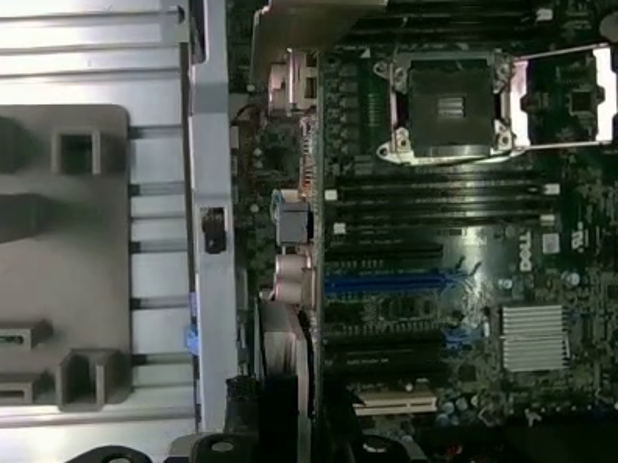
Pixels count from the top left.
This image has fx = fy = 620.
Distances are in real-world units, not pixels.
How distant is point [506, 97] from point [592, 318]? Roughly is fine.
Around 17 cm, point to point.

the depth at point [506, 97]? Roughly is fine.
Point [506, 97] sits about 42 cm away.

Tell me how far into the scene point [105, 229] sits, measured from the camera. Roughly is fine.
Estimated at 42 cm.

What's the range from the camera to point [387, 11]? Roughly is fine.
Around 41 cm.

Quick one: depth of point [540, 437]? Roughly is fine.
That's 41 cm.

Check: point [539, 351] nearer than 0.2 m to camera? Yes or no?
no

